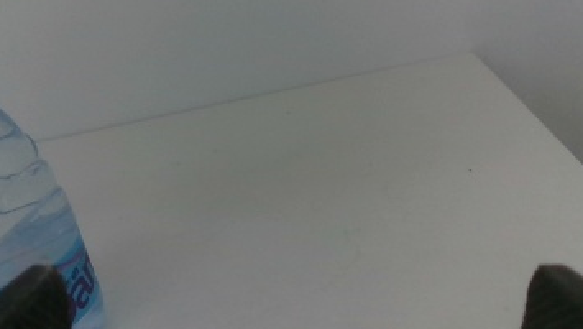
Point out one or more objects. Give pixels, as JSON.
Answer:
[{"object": "water bottle", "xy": [2, 214]}]

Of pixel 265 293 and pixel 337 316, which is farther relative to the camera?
pixel 265 293

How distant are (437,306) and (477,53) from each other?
339mm

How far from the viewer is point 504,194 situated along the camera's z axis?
446mm

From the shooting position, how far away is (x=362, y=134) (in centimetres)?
54.6

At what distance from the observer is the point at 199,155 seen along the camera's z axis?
22.06 inches

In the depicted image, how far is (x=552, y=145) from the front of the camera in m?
0.486

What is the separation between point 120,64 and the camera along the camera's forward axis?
0.612 metres

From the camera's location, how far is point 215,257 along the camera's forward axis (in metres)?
0.438

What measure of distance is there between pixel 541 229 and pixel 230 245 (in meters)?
0.174

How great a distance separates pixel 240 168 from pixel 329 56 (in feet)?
0.515

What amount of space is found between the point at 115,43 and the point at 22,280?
0.519m

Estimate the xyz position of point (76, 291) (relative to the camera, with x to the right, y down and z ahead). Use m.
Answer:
(-0.106, 0.063, 0.365)

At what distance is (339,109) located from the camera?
1.938ft

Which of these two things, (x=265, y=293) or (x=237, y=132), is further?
(x=237, y=132)

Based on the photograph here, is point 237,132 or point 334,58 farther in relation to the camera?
point 334,58

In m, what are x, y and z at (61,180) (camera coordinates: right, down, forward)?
(-0.177, 0.012, 0.562)

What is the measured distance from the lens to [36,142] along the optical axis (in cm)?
63.6
